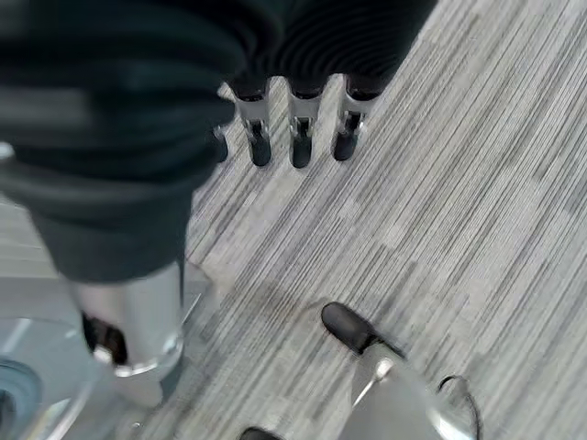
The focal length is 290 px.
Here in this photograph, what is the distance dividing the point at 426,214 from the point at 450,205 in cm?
5.0

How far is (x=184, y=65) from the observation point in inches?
1.91

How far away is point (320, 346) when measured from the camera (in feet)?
1.92

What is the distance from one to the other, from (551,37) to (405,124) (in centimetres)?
36.2

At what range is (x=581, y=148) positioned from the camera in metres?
0.57

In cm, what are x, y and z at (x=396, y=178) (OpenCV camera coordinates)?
(25.0, -11.8, 61.6)

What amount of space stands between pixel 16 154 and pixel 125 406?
0.74m

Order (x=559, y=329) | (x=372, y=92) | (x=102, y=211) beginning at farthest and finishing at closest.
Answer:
1. (x=559, y=329)
2. (x=372, y=92)
3. (x=102, y=211)

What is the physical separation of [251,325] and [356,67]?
0.59m

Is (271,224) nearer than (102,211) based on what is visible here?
No

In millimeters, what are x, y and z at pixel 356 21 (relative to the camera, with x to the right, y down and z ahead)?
(16, -44, 61)

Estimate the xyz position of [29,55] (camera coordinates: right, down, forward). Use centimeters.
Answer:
(-3.7, -2.6, 4.2)

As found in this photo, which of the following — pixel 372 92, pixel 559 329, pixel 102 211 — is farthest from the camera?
pixel 559 329

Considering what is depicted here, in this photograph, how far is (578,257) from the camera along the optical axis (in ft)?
1.81

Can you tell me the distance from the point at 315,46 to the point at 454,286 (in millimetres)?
629

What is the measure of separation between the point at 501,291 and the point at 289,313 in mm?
415

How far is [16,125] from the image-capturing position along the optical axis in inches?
1.71

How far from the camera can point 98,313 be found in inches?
2.55

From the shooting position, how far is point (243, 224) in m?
0.65

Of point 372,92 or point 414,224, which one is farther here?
point 414,224

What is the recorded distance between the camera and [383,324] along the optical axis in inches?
22.75

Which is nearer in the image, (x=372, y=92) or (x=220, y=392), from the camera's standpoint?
(x=372, y=92)

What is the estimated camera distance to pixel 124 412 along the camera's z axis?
0.62 m
